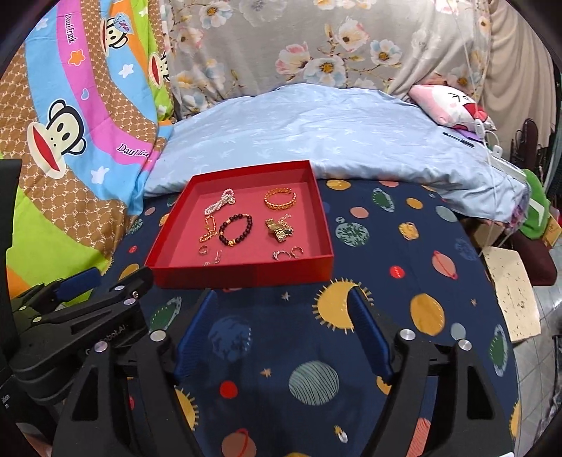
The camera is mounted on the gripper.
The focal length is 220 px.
- Check the photo: how much farther is pixel x=146, y=172 than pixel x=333, y=399 (cm)? Just the number.
= 30.3
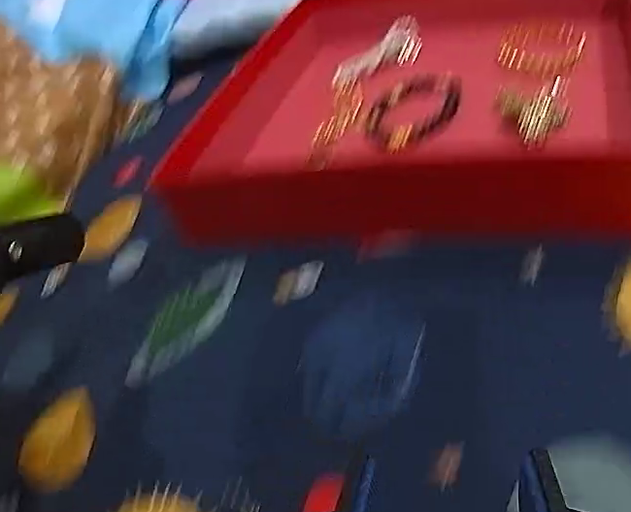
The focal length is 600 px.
- Check the photo: how much farther is pixel x=139, y=146 than pixel x=194, y=247 (cm)? Just the number.
= 13.3
